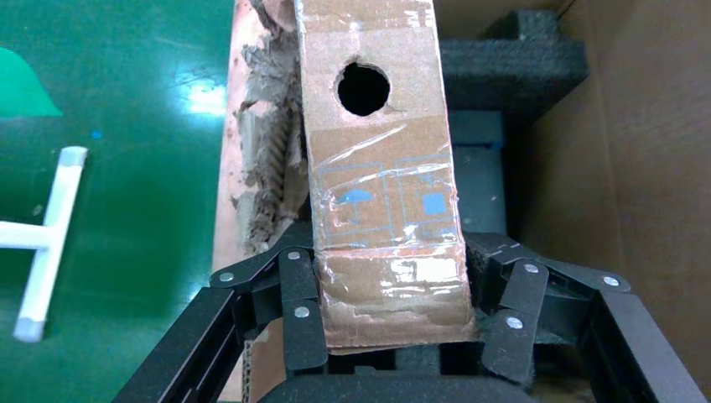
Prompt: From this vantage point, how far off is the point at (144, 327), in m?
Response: 0.414 m

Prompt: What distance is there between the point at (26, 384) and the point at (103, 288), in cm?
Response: 13.0 cm

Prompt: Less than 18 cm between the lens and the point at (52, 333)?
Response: no

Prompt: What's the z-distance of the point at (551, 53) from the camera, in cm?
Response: 34.7 cm

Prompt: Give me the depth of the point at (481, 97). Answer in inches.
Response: 15.1 in

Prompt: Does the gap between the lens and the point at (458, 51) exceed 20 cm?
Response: yes

